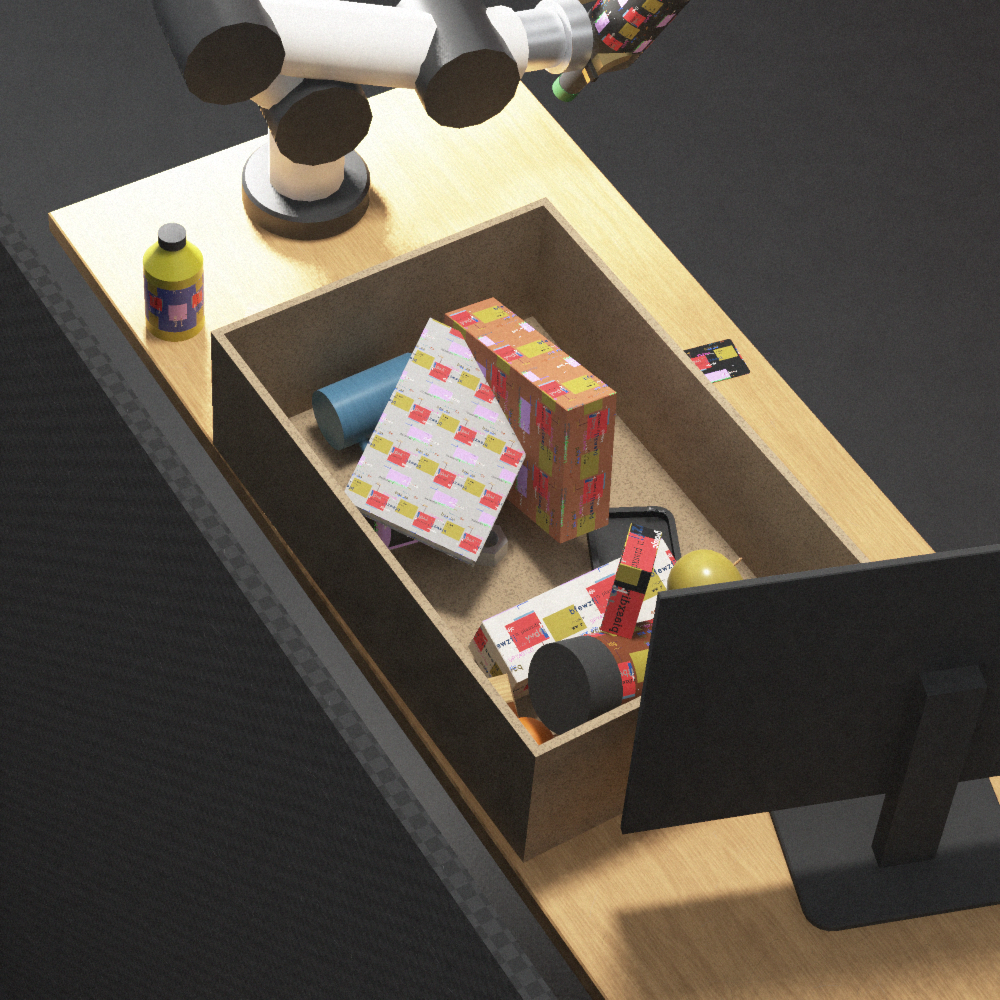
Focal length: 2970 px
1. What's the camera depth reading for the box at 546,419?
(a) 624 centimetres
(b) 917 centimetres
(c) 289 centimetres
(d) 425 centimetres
c
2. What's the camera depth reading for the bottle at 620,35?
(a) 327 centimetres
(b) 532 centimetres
a
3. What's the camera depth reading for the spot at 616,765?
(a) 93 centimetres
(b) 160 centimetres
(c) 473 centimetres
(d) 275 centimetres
d
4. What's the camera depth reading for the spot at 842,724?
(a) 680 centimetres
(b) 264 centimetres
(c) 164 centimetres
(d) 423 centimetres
b
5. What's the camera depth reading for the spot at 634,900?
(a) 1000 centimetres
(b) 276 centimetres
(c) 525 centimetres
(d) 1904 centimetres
b
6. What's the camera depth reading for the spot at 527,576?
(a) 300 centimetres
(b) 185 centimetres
a
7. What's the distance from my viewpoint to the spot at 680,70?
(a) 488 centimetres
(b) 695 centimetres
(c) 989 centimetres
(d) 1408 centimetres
a
